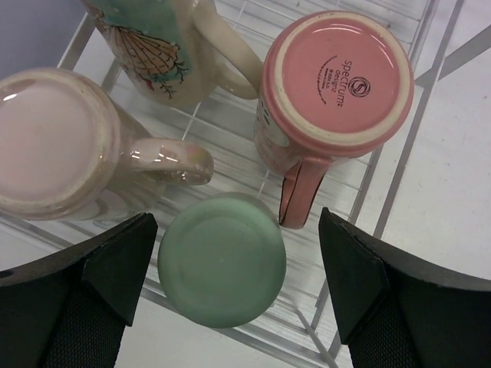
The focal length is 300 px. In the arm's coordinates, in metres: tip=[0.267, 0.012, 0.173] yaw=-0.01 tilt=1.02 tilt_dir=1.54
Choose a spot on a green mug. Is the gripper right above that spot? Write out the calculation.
Green mug: at (222, 253)
Going straight down, the gripper lands at: (233, 235)
Error right in the image ≈ -0.005 m
Error up in the image ≈ -0.009 m
Image right, in the arm's axes = (cos(yaw), sin(yaw)) = (cos(-0.01), sin(-0.01)) = (1.000, -0.010)
Image up, in the arm's axes = (-sin(yaw), cos(yaw)) = (0.010, 1.000)
Move = error right × image right + error up × image up = -0.005 × (1.000, -0.010) + (-0.009) × (0.010, 1.000) = (-0.005, -0.009) m
New position = tip + move = (0.267, 0.012) + (-0.005, -0.009) = (0.262, 0.003) m
Distance to move = √((-0.005)² + (-0.009)²) = 0.010 m
Lined up (within 0.02 m)? 0.010 < 0.02, so yes
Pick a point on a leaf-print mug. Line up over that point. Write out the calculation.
Leaf-print mug: at (336, 96)
Going straight down, the gripper lands at: (233, 235)
Error right in the image ≈ 0.055 m
Error up in the image ≈ 0.074 m
Image right, in the arm's axes = (cos(yaw), sin(yaw)) = (cos(-0.01), sin(-0.01)) = (1.000, -0.010)
Image up, in the arm's axes = (-sin(yaw), cos(yaw)) = (0.010, 1.000)
Move = error right × image right + error up × image up = 0.055 × (1.000, -0.010) + 0.074 × (0.010, 1.000) = (0.056, 0.073) m
New position = tip + move = (0.267, 0.012) + (0.056, 0.073) = (0.323, 0.085) m
Distance to move = √(0.056² + 0.073²) = 0.092 m
Lined up already (within 0.02 m)? 0.092 ≥ 0.02, so no
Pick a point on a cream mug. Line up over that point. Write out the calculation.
Cream mug: at (79, 160)
Going straight down, the gripper lands at: (233, 235)
Error right in the image ≈ -0.080 m
Error up in the image ≈ 0.038 m
Image right, in the arm's axes = (cos(yaw), sin(yaw)) = (cos(-0.01), sin(-0.01)) = (1.000, -0.010)
Image up, in the arm's axes = (-sin(yaw), cos(yaw)) = (0.010, 1.000)
Move = error right × image right + error up × image up = -0.080 × (1.000, -0.010) + 0.038 × (0.010, 1.000) = (-0.080, 0.039) m
New position = tip + move = (0.267, 0.012) + (-0.080, 0.039) = (0.187, 0.051) m
Distance to move = √((-0.080)² + 0.039²) = 0.089 m
Lined up already (within 0.02 m)? 0.089 ≥ 0.02, so no
